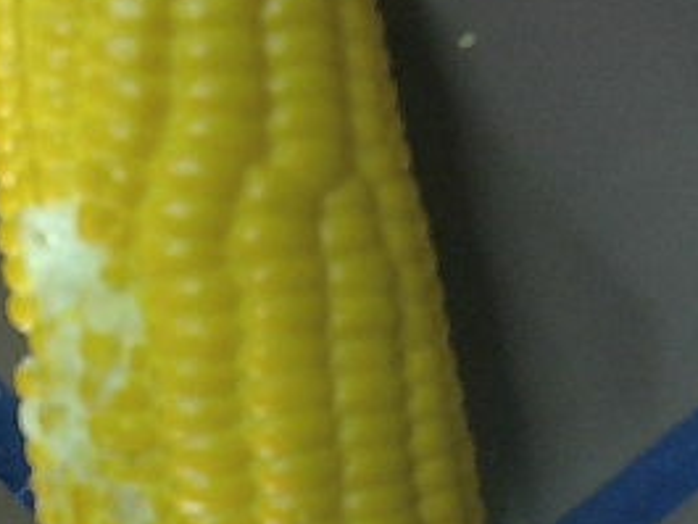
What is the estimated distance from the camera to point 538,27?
162 millimetres

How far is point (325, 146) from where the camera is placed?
0.392 feet

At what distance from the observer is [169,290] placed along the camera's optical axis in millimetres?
118

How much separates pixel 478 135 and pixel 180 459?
0.07 metres

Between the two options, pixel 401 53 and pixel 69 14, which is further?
pixel 401 53

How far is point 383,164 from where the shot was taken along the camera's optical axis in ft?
0.41

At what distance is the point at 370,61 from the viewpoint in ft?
0.41

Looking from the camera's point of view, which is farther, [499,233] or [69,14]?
[499,233]

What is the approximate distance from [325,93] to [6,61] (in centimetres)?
3.3

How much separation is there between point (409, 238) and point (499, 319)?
4.5cm

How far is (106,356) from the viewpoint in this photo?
0.12 metres

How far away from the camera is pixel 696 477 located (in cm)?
17.8

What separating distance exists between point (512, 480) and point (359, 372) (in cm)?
6.0

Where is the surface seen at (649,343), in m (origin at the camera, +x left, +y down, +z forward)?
(-0.040, 0.011, 0.173)

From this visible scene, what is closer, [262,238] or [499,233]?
[262,238]

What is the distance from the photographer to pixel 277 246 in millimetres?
118

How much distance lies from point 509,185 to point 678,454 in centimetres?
4.6

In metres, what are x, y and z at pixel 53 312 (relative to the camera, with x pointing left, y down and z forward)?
(0.030, 0.005, 0.121)

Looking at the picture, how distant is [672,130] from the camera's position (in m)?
0.17

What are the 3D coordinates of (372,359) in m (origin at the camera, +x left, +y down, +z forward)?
(-0.002, 0.010, 0.122)
